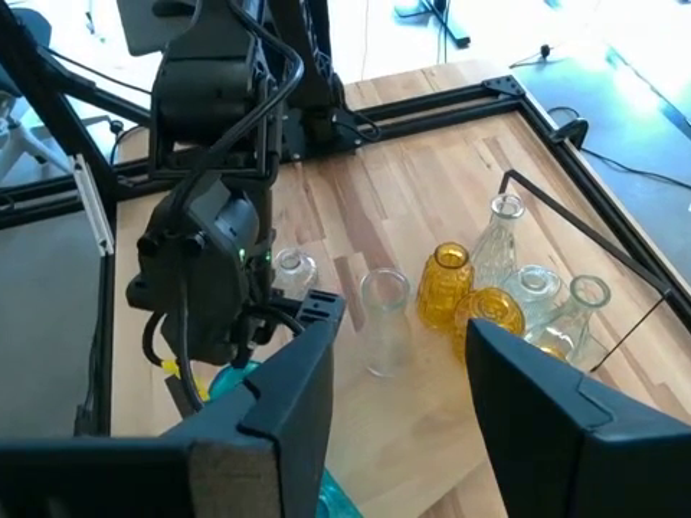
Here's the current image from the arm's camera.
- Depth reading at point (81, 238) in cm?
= 185.7
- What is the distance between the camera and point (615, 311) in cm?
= 60.7
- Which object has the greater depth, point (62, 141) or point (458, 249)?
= point (62, 141)
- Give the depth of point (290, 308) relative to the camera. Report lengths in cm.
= 39.7
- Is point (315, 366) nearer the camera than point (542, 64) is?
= Yes.
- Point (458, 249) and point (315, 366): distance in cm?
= 43.3
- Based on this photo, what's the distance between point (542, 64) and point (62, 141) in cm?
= 238.5
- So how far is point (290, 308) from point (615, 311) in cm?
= 45.6
